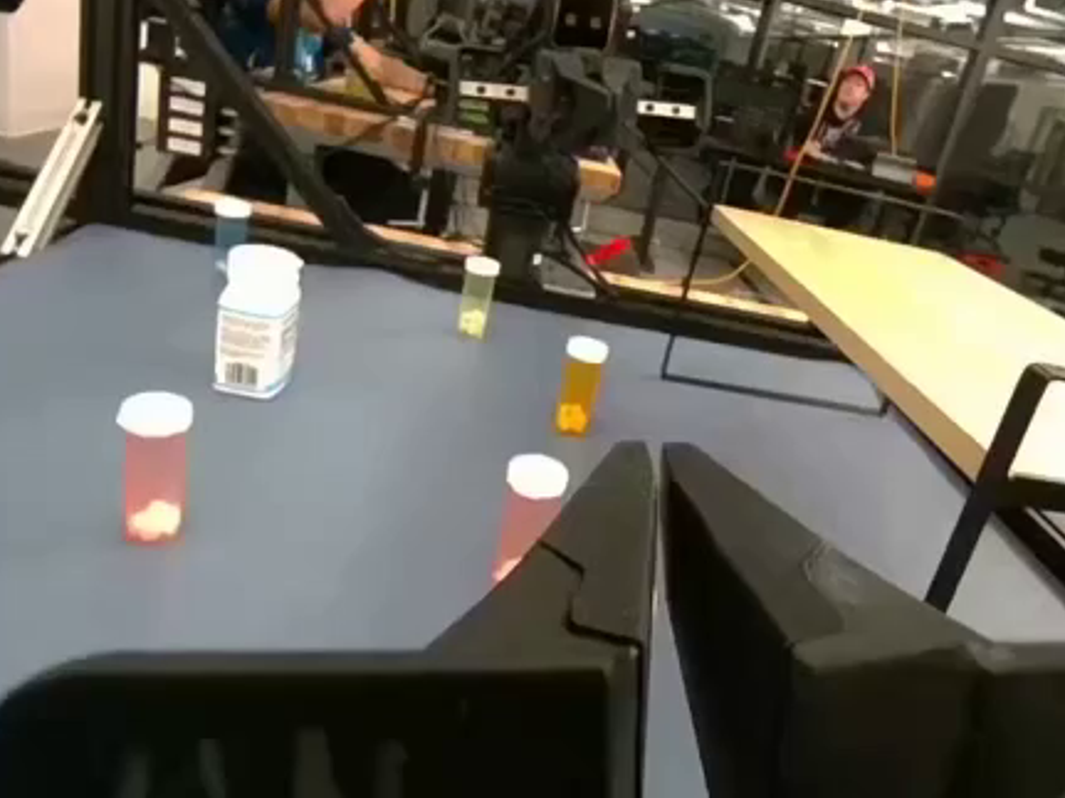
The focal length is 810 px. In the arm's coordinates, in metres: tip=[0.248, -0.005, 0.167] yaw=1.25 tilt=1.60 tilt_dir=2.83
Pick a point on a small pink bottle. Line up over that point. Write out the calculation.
Small pink bottle: at (159, 413)
Going straight down, the gripper lands: below the image
Error right in the image: about -0.166 m
Error up in the image: about 0.207 m
Image right, in the arm's axes = (cos(yaw), sin(yaw)) = (cos(1.25), sin(1.25)) = (0.315, 0.949)
Image up, in the arm's axes = (-sin(yaw), cos(yaw)) = (-0.949, 0.315)
Move = error right * image right + error up * image up = -0.166 * (0.315, 0.949) + 0.207 * (-0.949, 0.315) = (-0.249, -0.092) m
New position = tip + move = (0.248, -0.005) + (-0.249, -0.092) = (-0.001, -0.097) m
Distance to move = sqrt((-0.249)^2 + (-0.092)^2) = 0.265 m
Lined up before moving (within 0.02 m)? 0.265 >= 0.02, so no
